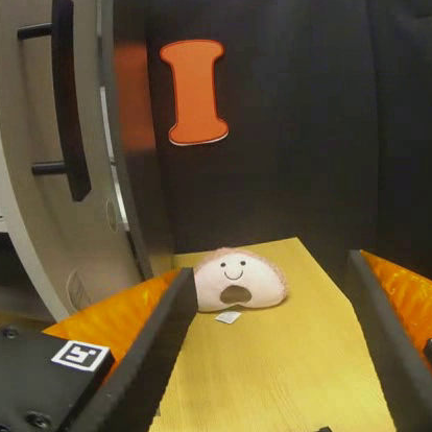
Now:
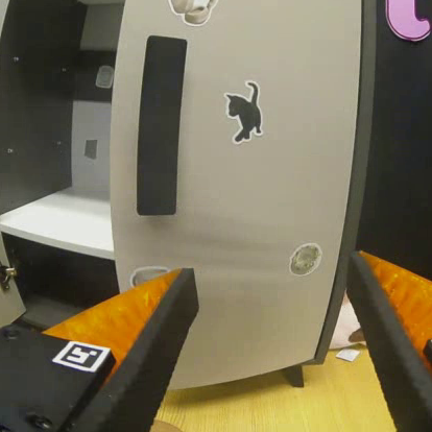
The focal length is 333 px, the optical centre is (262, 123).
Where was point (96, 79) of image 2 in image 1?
out of view
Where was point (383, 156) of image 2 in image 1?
[243, 112]
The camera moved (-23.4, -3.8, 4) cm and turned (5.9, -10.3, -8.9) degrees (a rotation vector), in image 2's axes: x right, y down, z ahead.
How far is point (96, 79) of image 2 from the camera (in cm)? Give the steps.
Same point in image 1: out of view, so can't triangulate
Estimated depth ~ 66.2 cm
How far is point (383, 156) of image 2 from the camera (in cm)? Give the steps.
Same point in image 1: (243, 112)
Lens distortion: too large to triangulate
Estimated depth ~ 91.5 cm
